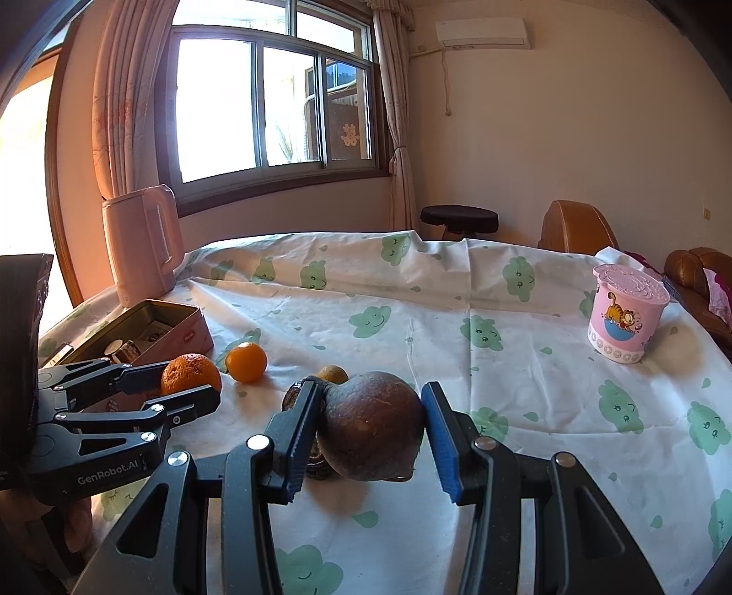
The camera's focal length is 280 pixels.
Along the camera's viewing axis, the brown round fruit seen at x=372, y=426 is 0.094 m out.
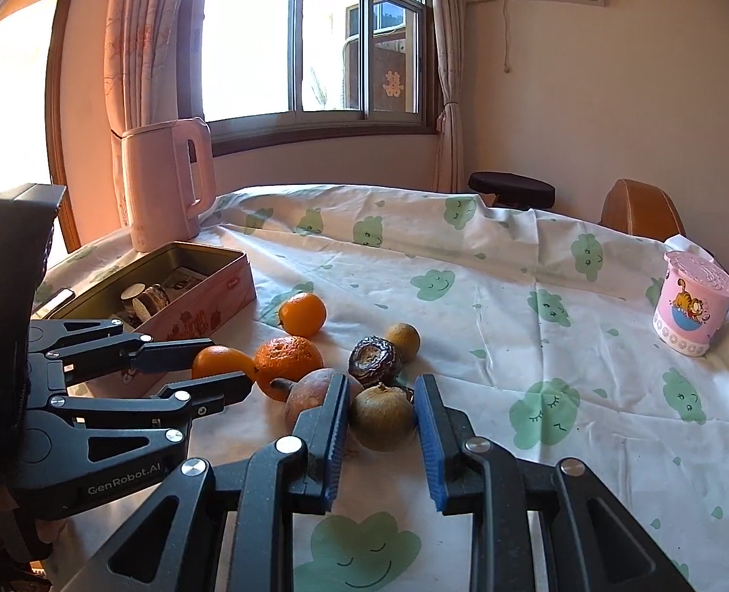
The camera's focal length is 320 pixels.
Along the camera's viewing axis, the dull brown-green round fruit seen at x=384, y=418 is 0.106 m out.
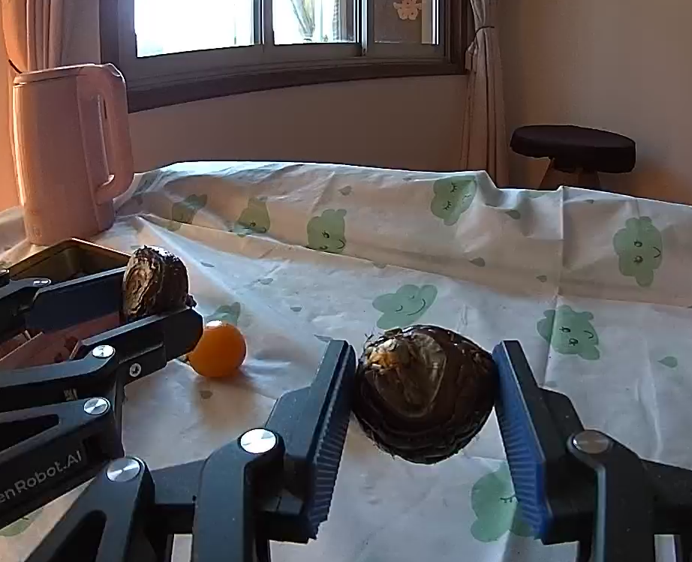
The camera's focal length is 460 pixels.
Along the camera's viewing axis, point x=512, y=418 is 0.092 m out.
